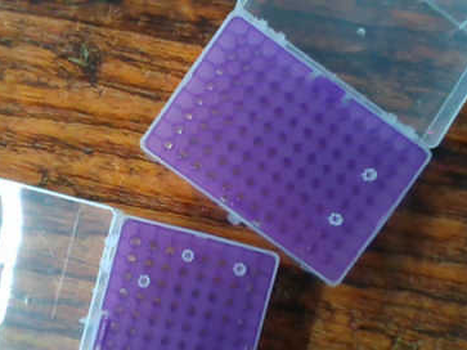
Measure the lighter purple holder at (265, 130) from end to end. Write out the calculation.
True span ≈ 12.1 cm
Edge pixels: (187, 77), (383, 223)
Apparent span = √((383 − 187)² + (223 − 77)²) = 244 px
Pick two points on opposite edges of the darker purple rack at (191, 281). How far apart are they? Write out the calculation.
True span ≈ 7.8 cm
Edge pixels: (104, 303), (256, 341)
Apparent span = √((256 − 104)² + (341 − 303)²) = 157 px
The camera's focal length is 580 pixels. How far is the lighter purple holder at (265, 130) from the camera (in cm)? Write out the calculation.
Distance from the camera = focal length × true span / apparent span = 580 × 12.1 / 244 = 28.8 cm
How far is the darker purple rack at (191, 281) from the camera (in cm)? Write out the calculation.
Distance from the camera = focal length × true span / apparent span = 580 × 7.8 / 157 = 28.8 cm
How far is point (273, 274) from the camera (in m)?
0.29
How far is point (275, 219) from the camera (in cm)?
28.9
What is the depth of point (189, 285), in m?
0.29
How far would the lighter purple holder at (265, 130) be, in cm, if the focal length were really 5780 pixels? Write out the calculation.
Distance from the camera = focal length × true span / apparent span = 5780 × 12.1 / 244 = 286.6 cm
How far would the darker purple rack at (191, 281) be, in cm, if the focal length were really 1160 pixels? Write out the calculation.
Distance from the camera = focal length × true span / apparent span = 1160 × 7.8 / 157 = 57.6 cm
